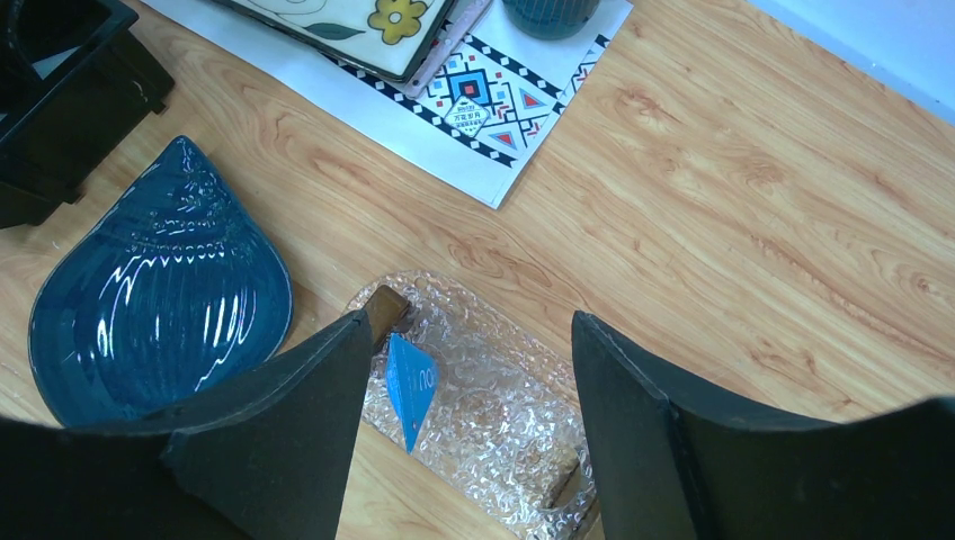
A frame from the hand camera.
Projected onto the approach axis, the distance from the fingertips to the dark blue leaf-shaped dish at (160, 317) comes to 10 cm.
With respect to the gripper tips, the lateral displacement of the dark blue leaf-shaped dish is 20 cm to the left.
